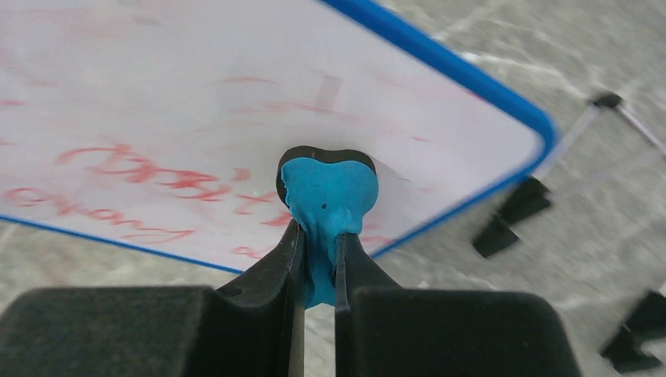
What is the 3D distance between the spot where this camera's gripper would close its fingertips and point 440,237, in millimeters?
158

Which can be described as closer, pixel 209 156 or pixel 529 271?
pixel 209 156

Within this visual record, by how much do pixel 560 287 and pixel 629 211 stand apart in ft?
0.289

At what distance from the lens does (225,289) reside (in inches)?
3.09

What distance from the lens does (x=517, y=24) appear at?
0.910 feet

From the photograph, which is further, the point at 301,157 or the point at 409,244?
the point at 409,244

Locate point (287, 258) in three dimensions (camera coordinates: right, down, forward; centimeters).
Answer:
(-1.5, 2.1, 10.1)

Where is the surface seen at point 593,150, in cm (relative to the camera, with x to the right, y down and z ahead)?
(21.4, -3.1, 28.5)

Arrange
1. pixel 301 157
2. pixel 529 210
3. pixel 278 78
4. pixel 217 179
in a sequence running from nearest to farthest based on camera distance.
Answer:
1. pixel 278 78
2. pixel 301 157
3. pixel 217 179
4. pixel 529 210

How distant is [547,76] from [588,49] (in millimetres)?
42

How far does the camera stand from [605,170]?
0.938ft

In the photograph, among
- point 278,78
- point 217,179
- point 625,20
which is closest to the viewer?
point 278,78

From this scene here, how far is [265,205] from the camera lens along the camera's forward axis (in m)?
0.170

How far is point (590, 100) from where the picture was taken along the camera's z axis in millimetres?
282

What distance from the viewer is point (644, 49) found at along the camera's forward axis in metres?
0.285

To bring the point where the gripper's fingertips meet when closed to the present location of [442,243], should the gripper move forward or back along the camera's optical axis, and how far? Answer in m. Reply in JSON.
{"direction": "forward", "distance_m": 0.129}

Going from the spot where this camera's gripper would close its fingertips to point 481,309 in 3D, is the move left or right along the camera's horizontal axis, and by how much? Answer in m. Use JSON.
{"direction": "right", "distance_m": 0.020}

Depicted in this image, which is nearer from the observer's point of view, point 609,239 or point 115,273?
point 115,273

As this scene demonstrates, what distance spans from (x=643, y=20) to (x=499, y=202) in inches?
7.73

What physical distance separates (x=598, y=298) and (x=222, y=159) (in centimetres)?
32.6

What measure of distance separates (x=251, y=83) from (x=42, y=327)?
90 millimetres

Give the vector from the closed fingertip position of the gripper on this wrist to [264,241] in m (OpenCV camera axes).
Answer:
(-0.038, 0.014, 0.052)

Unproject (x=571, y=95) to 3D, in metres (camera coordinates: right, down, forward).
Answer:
(0.194, -0.076, 0.282)

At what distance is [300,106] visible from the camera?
0.380ft

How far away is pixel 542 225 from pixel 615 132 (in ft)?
0.330

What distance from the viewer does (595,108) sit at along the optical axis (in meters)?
0.283

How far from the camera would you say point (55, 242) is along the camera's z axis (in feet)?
0.848
